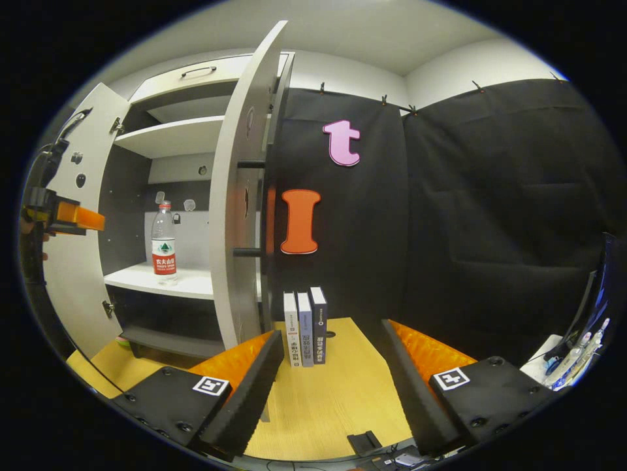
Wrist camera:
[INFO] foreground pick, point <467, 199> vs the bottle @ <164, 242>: The bottle @ <164, 242>
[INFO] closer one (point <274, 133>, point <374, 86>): Point <274, 133>
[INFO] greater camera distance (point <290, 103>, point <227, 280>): Point <290, 103>
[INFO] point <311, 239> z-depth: 32.6 in
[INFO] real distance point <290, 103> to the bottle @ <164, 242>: 33.8 in
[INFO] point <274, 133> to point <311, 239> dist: 20.8 in
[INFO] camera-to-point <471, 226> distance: 26.5 in
